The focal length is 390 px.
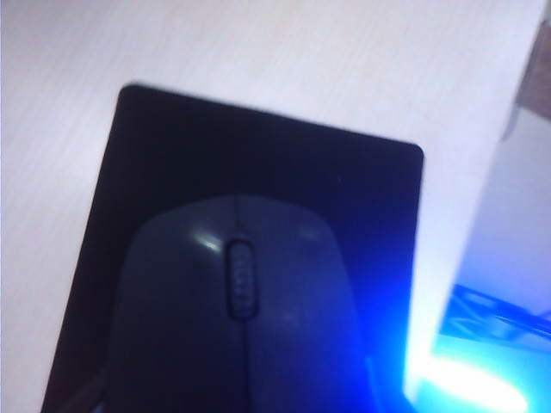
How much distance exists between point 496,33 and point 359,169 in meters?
0.136

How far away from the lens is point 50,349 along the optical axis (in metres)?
0.189

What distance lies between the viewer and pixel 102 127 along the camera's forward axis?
208 millimetres

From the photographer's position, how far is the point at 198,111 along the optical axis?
8.52 inches

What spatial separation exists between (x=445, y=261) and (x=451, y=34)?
14.5 centimetres

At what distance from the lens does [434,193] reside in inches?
9.16

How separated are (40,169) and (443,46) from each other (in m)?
0.245

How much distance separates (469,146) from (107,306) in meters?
0.224

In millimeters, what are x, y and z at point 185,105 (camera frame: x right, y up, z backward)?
(-54, 56, -216)

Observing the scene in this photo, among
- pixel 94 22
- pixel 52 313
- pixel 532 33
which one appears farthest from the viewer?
pixel 532 33

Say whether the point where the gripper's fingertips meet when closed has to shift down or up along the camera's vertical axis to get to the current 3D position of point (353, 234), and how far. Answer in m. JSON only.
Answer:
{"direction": "up", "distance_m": 0.023}

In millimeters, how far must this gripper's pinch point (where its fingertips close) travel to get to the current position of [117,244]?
130

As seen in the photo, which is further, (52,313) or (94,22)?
(94,22)

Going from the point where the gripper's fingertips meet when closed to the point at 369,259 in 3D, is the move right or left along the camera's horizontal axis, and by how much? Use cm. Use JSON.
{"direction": "right", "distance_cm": 5.8}

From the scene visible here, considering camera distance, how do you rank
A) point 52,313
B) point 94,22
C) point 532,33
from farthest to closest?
point 532,33 > point 94,22 > point 52,313

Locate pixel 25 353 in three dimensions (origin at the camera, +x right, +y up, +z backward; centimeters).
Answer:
(-12.3, -7.0, -18.7)

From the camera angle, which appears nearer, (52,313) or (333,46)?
(52,313)

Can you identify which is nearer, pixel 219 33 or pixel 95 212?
pixel 95 212

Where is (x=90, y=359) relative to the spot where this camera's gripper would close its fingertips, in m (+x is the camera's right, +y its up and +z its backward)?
(-0.084, -0.036, -0.096)

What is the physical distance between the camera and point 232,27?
0.228 m

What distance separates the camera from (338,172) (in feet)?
0.735

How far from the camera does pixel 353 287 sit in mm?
215

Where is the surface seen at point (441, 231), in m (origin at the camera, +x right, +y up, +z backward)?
(0.093, -0.014, -0.229)

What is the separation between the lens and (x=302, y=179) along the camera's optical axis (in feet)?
0.721

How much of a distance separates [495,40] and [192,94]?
0.651 feet

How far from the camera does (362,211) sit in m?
0.222

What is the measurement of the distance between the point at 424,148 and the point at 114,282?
0.189 meters
